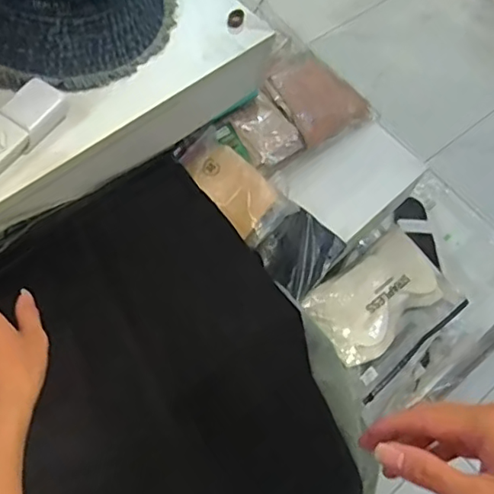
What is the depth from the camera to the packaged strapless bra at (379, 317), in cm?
107.1
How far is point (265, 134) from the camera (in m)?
0.95
